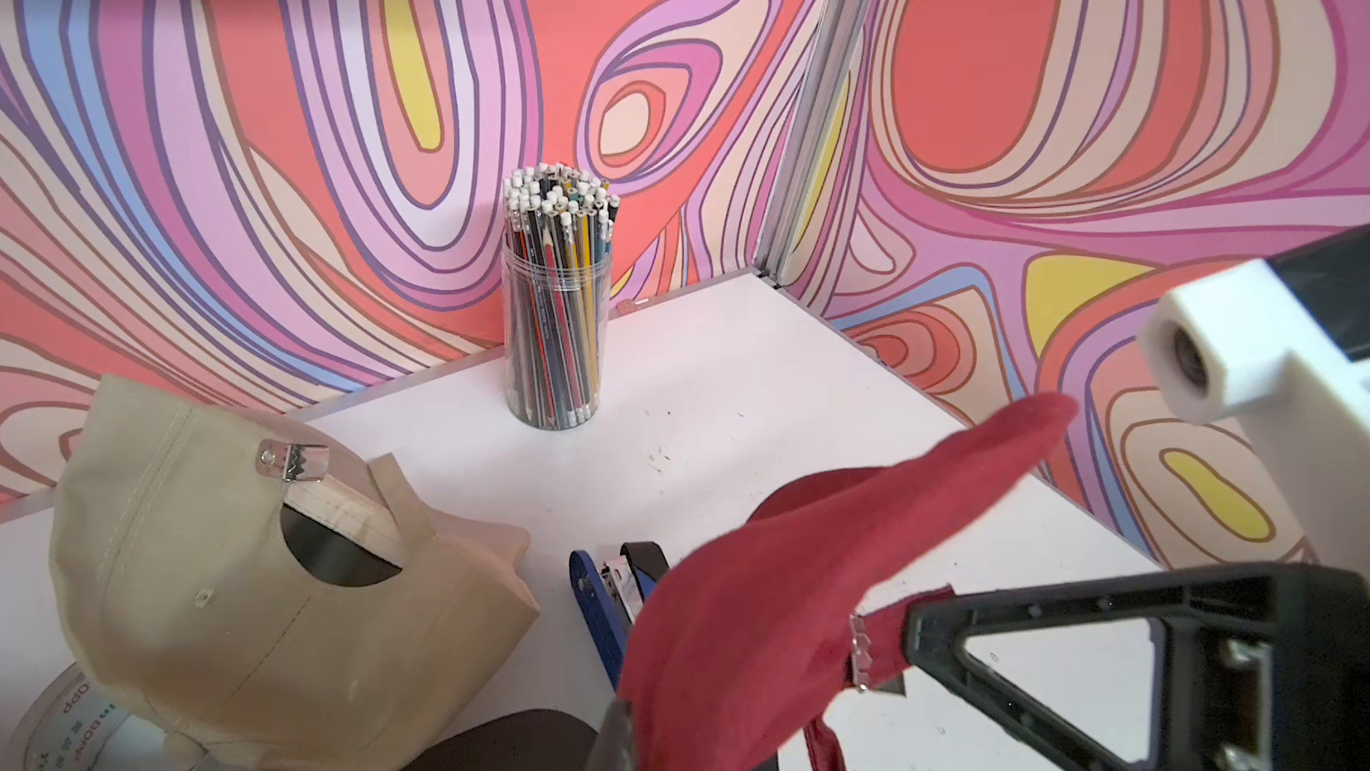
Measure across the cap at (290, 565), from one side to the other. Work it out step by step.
Physical span ≈ 16.4 cm
Edge pixels: (220, 760), (336, 442)
Span in pixels = sqrt((336 - 220)^2 + (760 - 442)^2) = 338 px
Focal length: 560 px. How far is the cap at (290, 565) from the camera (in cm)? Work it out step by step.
Distance from the camera = focal length * physical span / span in pixels = 560 * 16.4 / 338 = 27.2 cm
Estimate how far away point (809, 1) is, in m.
0.593
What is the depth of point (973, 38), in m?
0.531
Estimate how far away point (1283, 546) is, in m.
0.467
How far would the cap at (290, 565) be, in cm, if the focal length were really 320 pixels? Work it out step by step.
Distance from the camera = focal length * physical span / span in pixels = 320 * 16.4 / 338 = 15.5 cm
